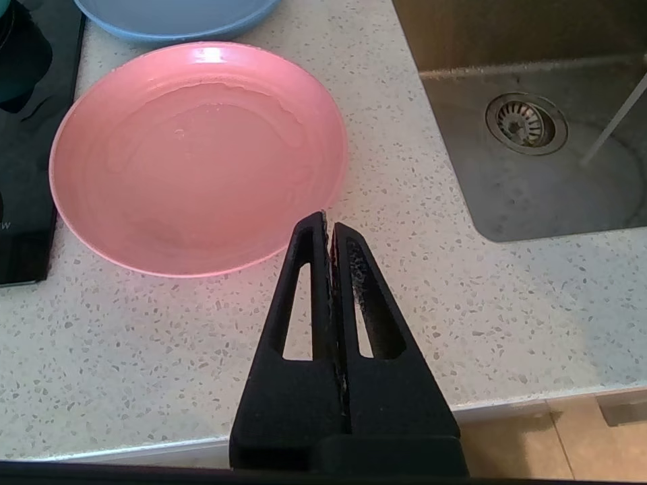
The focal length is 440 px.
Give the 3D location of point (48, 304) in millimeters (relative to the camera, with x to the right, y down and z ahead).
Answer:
(-178, 40, 266)

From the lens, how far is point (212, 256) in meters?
0.281

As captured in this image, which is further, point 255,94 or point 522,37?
point 522,37

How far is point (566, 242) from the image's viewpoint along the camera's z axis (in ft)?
1.031

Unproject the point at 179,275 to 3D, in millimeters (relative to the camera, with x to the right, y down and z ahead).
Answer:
(-86, 19, 253)

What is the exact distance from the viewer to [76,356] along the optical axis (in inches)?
9.97

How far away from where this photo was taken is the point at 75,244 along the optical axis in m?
0.287

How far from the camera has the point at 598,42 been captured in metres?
0.710

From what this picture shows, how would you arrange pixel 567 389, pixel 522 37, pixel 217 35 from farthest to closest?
pixel 522 37 > pixel 217 35 > pixel 567 389

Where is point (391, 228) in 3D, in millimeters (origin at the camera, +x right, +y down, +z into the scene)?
(46, -9, 307)

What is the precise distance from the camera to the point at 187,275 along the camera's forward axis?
255mm

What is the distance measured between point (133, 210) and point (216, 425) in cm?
15.6

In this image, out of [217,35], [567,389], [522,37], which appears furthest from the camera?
[522,37]

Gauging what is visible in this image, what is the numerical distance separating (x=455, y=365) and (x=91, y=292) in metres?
0.234

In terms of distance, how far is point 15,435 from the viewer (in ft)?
0.756

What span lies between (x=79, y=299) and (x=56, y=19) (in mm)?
289

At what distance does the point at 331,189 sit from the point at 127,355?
16.5 centimetres

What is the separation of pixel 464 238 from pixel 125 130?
0.267m

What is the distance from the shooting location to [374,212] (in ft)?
1.021

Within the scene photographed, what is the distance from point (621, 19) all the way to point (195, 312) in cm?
77.5

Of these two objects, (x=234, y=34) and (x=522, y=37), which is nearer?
(x=234, y=34)

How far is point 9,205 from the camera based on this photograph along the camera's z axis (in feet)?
0.958

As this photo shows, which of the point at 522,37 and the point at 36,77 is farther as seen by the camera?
the point at 522,37
